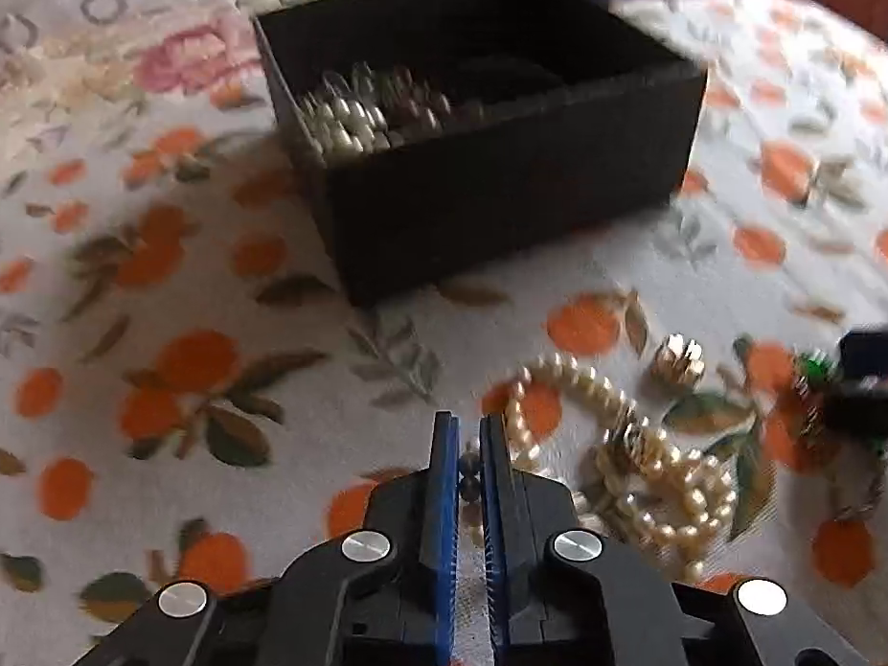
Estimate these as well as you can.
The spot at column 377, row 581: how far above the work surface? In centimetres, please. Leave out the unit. 5.6
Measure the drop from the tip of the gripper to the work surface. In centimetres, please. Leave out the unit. 1.8
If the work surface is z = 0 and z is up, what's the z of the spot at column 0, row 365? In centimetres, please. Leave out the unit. 0.0
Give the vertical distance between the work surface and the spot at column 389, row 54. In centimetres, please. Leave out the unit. 2.3
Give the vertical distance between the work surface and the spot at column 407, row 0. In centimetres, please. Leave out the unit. 4.6
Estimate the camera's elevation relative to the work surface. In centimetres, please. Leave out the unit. 13.8
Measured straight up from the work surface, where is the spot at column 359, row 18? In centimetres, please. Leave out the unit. 4.2
